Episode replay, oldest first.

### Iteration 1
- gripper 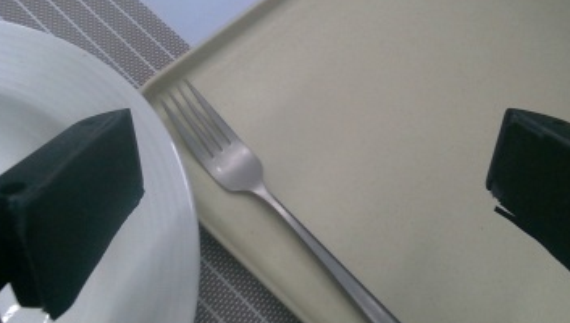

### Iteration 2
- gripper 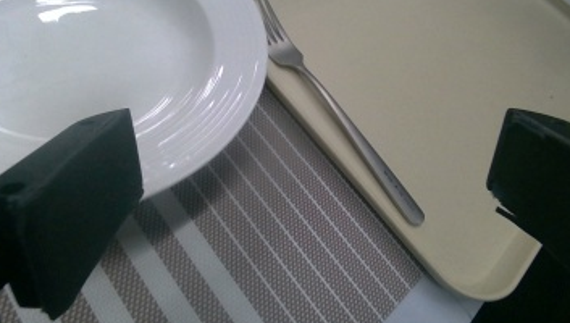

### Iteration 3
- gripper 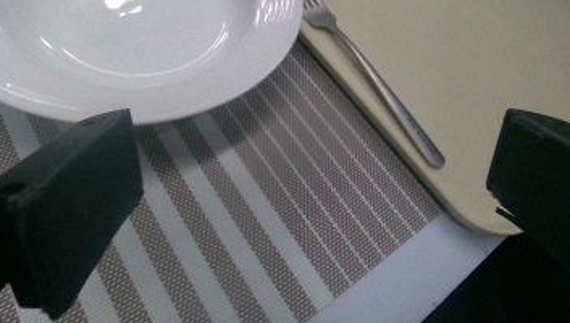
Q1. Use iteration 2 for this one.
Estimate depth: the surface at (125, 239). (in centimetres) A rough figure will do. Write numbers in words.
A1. seventeen centimetres

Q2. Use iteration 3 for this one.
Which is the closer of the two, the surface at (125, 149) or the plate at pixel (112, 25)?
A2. the surface at (125, 149)

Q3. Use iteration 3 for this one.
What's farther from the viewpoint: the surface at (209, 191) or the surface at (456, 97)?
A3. the surface at (456, 97)

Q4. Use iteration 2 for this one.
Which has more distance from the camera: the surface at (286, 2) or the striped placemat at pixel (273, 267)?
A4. the surface at (286, 2)

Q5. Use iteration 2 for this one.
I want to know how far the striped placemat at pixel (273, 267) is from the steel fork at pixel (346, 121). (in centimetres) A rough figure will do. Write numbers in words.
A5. ten centimetres

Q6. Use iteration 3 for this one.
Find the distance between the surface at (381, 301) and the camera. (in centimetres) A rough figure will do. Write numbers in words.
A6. nineteen centimetres

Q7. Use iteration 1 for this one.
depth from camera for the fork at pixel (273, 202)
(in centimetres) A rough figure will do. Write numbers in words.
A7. seventeen centimetres

